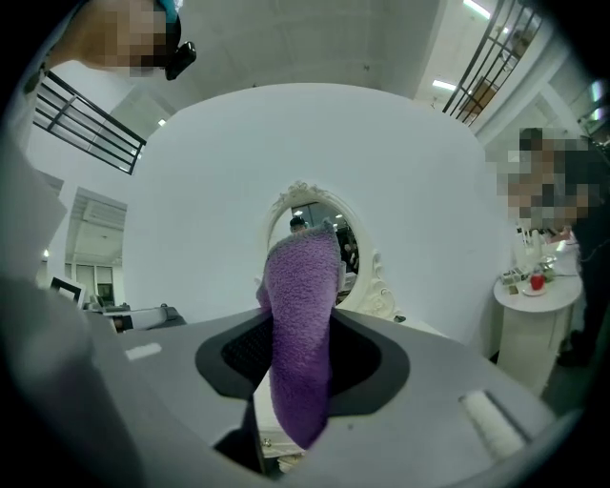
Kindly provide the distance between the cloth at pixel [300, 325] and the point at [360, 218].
about 26.3 in
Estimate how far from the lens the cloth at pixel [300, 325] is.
about 3.3 in
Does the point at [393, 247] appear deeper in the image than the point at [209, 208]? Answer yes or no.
no
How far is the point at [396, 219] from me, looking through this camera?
about 25.5 in
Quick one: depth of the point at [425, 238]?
about 24.1 in
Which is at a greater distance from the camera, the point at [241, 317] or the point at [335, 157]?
the point at [335, 157]
